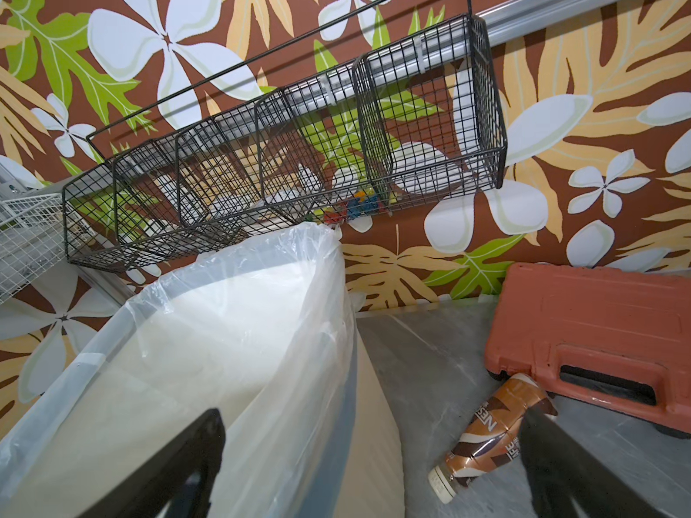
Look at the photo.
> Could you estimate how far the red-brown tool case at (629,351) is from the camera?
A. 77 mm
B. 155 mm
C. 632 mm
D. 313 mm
D.
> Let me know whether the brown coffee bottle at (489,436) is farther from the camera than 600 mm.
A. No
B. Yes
A.
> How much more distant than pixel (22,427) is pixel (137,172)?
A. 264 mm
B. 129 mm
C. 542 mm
A.
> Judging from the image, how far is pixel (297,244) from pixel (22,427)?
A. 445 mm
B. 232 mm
B.
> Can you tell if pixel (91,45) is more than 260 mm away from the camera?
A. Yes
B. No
A.
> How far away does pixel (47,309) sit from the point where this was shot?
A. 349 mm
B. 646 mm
B.
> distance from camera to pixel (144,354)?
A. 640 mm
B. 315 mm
B.
